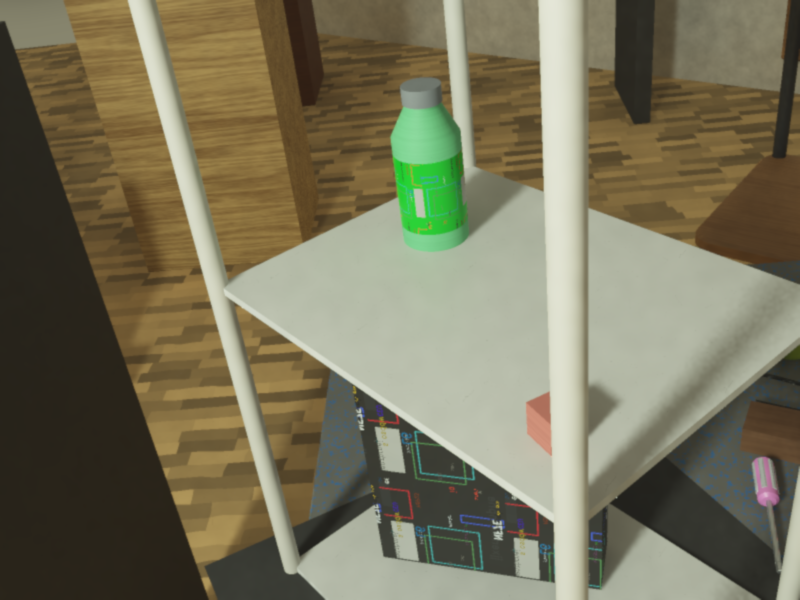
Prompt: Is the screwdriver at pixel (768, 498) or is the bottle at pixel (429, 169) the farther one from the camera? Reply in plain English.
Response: As for the screwdriver at pixel (768, 498) and the bottle at pixel (429, 169), the farther away is the screwdriver.

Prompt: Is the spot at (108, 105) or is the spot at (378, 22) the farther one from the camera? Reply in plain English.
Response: As for the spot at (108, 105) and the spot at (378, 22), the farther away is the spot at (378, 22).

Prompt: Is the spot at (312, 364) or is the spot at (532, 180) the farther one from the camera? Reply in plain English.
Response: As for the spot at (312, 364) and the spot at (532, 180), the farther away is the spot at (532, 180).

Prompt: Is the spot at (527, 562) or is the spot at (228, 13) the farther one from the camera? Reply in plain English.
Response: As for the spot at (527, 562) and the spot at (228, 13), the farther away is the spot at (228, 13).

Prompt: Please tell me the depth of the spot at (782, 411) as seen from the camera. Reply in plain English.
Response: Relative to the camera, the spot at (782, 411) sits at a depth of 93cm.

